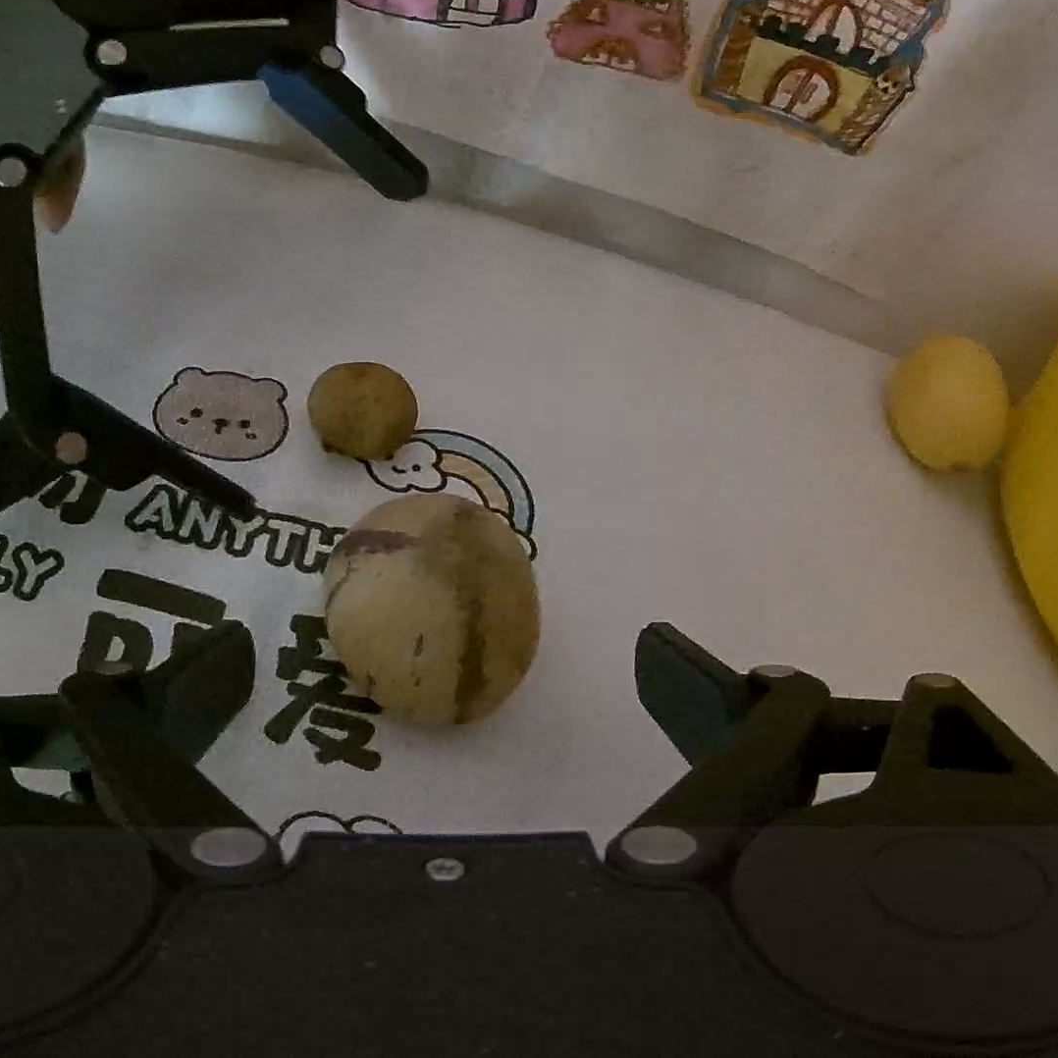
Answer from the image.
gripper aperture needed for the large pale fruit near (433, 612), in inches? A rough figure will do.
2
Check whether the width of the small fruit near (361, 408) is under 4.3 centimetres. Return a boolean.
true
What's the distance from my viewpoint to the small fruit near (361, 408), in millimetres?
192
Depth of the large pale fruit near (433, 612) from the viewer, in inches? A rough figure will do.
6
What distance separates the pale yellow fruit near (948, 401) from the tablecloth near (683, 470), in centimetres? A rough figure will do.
13
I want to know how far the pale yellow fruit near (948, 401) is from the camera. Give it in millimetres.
245
